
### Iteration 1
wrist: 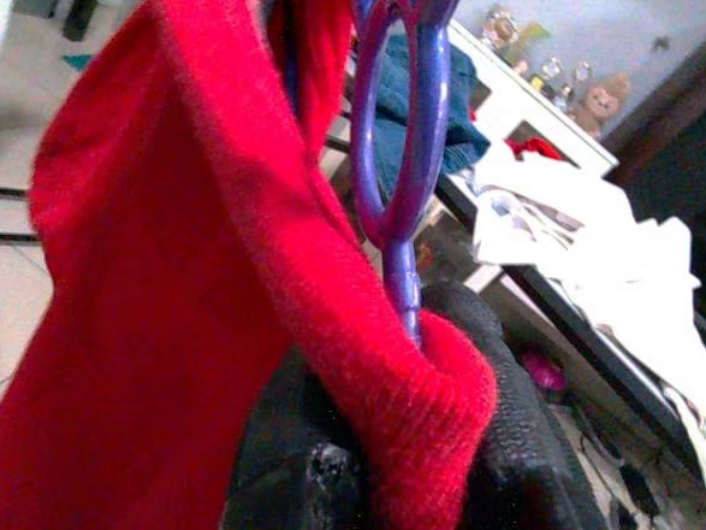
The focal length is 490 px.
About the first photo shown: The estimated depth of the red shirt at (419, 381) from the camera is 5.5 cm.
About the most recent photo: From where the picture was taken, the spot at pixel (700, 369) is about 50.8 cm away.

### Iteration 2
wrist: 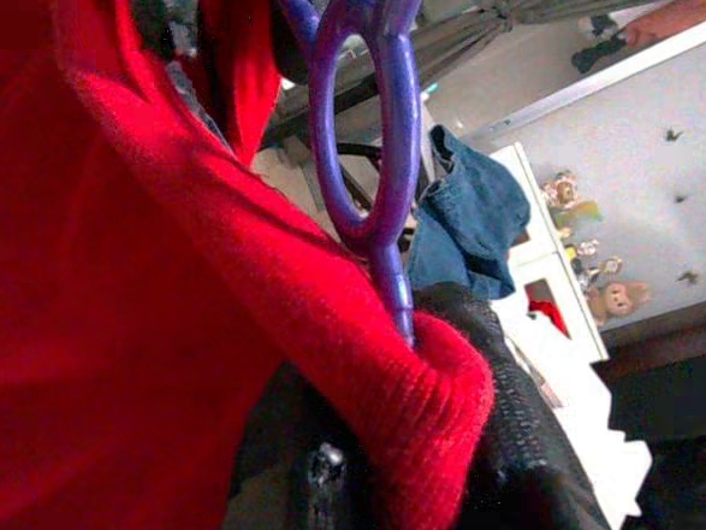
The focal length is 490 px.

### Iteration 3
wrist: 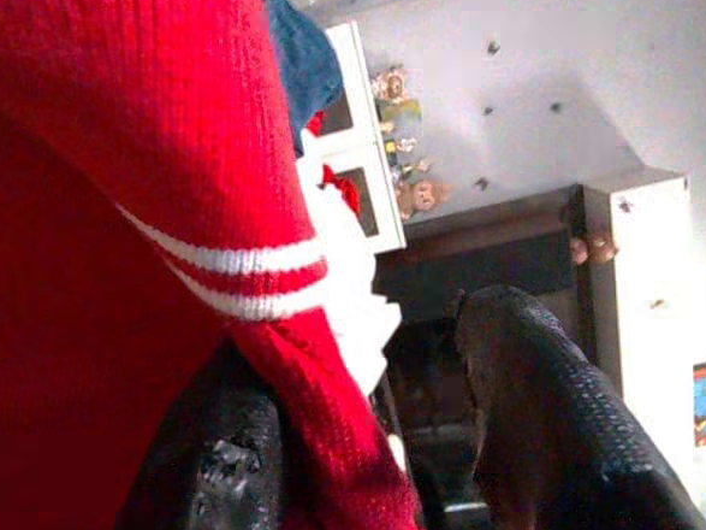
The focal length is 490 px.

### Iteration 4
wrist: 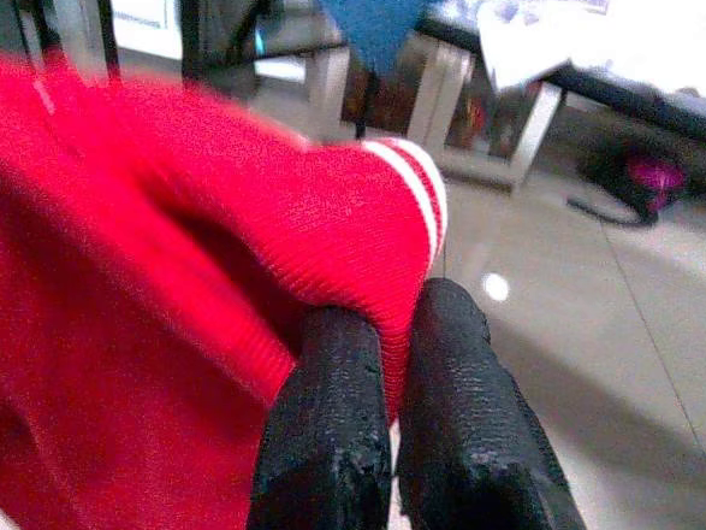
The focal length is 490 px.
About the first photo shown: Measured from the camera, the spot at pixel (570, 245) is 53.7 cm away.
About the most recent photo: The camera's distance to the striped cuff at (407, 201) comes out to 8.8 cm.
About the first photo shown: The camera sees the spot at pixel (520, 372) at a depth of 6.8 cm.
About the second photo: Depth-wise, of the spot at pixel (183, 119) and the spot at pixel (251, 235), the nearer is the spot at pixel (251, 235).
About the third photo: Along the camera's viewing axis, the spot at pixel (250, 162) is 6.0 cm out.
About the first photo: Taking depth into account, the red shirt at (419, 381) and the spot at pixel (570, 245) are 53.7 cm apart.
